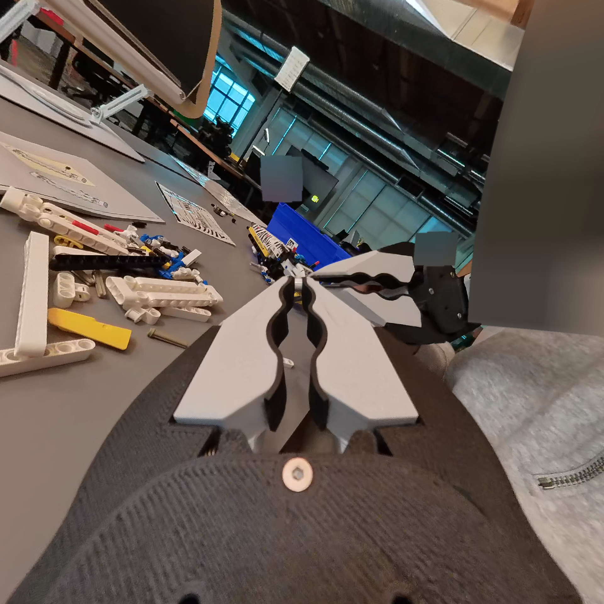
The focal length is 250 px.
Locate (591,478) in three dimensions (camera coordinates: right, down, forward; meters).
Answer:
(0.150, 0.091, 0.131)

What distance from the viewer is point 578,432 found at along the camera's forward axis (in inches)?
5.83

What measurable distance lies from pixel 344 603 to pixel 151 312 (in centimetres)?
18.0

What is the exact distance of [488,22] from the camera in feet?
6.59

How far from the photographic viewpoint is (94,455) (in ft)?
0.33

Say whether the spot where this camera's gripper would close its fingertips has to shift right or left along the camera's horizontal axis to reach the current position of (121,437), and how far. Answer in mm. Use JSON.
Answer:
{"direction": "left", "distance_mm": 43}

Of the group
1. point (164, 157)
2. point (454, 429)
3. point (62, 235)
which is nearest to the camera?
point (454, 429)

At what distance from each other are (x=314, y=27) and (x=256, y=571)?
19.971ft

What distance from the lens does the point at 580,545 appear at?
4.62 inches

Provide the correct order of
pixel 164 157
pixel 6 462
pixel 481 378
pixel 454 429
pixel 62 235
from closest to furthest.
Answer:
pixel 454 429
pixel 6 462
pixel 62 235
pixel 481 378
pixel 164 157

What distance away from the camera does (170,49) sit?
0.41m

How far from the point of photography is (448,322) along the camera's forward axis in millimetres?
222

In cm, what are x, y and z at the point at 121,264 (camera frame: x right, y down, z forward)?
(-13.1, -2.8, 18.4)

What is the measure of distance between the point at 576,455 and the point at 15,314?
305 mm

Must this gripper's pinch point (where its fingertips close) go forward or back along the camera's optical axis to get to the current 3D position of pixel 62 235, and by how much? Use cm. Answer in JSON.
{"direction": "forward", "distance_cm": 2.3}

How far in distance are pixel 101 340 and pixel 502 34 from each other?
327.9cm

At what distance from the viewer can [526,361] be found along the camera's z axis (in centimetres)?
20.5

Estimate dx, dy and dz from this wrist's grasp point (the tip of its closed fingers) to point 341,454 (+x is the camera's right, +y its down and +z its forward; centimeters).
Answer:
(0.8, 4.6, -9.9)

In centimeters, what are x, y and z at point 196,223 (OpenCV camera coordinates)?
(-17.0, -12.6, 40.7)

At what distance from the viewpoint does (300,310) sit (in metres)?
0.40

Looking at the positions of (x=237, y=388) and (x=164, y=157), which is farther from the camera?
(x=164, y=157)

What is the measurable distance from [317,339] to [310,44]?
6492 mm

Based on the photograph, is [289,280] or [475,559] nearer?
[475,559]

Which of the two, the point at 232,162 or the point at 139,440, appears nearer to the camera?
the point at 139,440

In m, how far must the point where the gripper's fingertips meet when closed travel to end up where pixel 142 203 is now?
0.30

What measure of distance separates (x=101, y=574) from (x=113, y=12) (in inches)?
21.71

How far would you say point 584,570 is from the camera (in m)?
0.11
